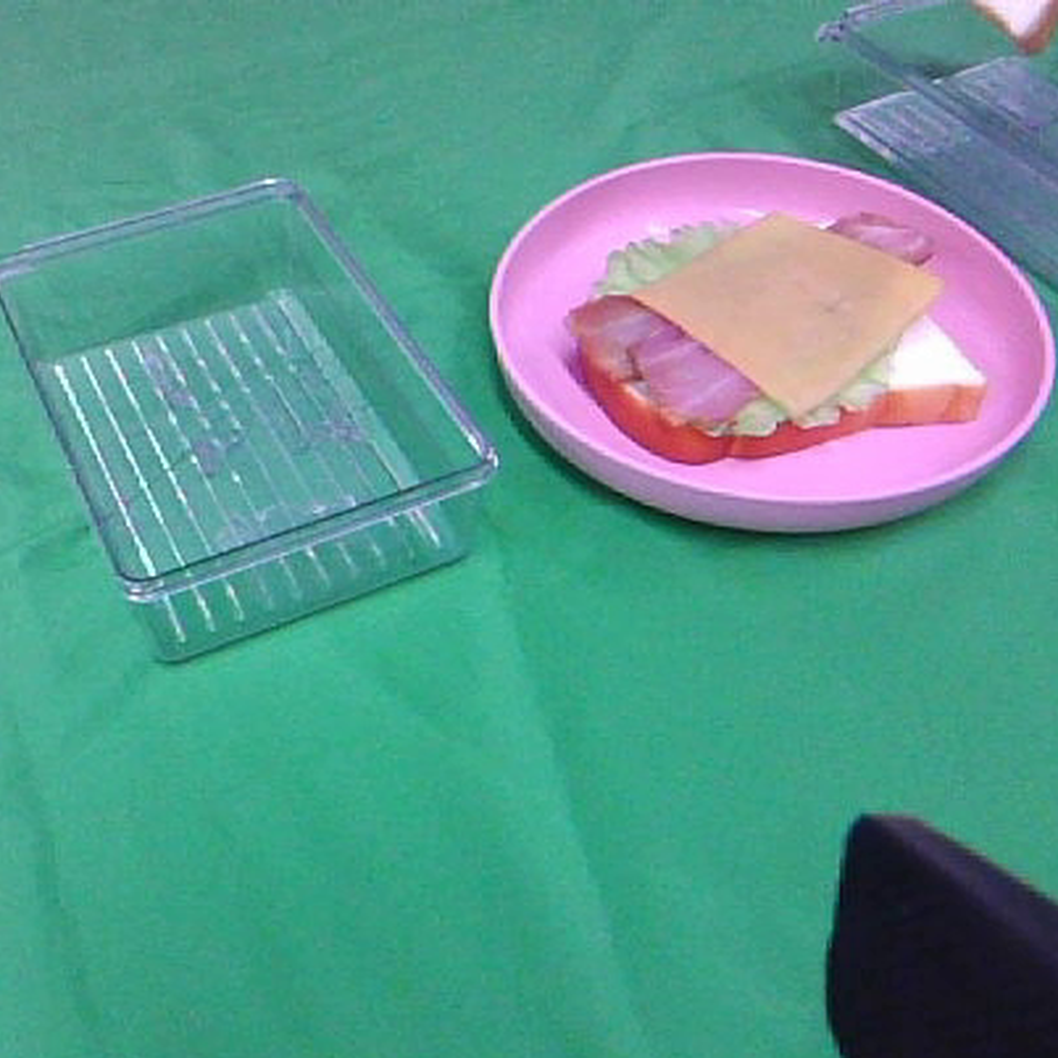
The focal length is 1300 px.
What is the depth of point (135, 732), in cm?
42.5
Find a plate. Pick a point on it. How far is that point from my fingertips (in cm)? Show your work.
Where the fingertips would meet: pixel (349, 915), depth ≈ 12.1 cm
Plate: pixel (877, 475), depth ≈ 47.9 cm
Ahead = object depth - fingertip depth = 47.9 - 12.1 = 35.8 cm
Right of the fingertips ≈ 19.3 cm
Down from the fingertips ≈ -6.8 cm
Straight-line distance = √(ahead² + right² + down²) = √(35.8² + 19.3² + (-6.8)²) = 41.2 cm
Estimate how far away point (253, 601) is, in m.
0.436
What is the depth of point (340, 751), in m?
0.418
